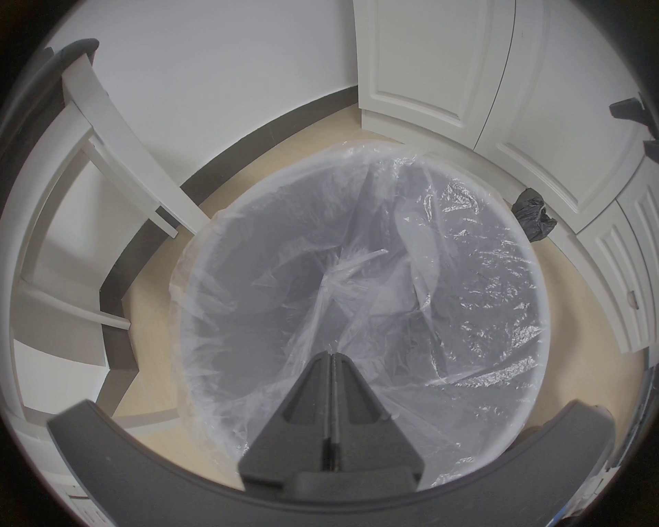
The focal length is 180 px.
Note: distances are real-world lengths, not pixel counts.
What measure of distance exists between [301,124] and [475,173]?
656 millimetres

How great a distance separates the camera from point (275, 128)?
21.04 inches

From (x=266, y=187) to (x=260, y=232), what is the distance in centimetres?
3.3

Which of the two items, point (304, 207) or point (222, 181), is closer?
point (304, 207)

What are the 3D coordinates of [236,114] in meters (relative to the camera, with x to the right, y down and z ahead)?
(-0.287, -0.464, 0.404)

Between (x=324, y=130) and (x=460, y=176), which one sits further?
(x=324, y=130)

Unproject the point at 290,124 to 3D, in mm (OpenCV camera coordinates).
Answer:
(-148, -543, 566)

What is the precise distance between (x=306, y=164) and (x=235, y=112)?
552 millimetres

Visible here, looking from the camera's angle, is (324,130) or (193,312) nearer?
(193,312)

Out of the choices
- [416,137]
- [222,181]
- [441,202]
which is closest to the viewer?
[441,202]

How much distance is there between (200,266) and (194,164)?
542 mm

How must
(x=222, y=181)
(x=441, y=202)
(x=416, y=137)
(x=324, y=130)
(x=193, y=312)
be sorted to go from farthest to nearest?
(x=324, y=130)
(x=222, y=181)
(x=416, y=137)
(x=441, y=202)
(x=193, y=312)

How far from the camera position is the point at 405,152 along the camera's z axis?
0.363ft

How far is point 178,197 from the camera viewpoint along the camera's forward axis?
14.9 centimetres

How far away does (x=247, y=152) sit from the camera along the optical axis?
523 mm

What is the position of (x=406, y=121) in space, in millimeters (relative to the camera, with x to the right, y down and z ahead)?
(241, -448, 434)

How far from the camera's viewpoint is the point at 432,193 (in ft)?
0.388

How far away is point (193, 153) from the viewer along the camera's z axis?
1.269 feet

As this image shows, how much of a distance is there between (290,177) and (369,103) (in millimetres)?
592

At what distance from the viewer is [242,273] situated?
0.399ft

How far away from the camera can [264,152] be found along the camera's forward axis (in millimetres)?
570

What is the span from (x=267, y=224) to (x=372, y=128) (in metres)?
0.664

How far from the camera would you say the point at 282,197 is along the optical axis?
0.126 meters
